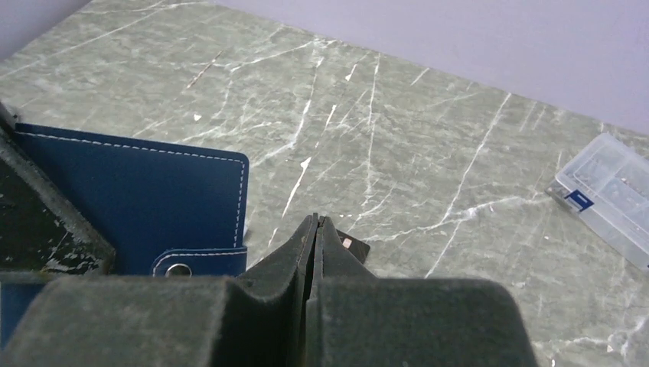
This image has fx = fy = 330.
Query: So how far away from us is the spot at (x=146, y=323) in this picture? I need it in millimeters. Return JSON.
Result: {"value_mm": 30}
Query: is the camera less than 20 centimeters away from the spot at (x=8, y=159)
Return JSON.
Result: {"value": true}
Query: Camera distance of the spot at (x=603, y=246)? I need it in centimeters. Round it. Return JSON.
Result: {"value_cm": 44}
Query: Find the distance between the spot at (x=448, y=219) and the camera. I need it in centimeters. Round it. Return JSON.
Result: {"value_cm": 44}
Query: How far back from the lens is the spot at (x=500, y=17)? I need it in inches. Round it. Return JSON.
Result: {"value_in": 19}
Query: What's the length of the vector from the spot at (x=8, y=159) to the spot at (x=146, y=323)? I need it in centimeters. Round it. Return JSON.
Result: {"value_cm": 11}
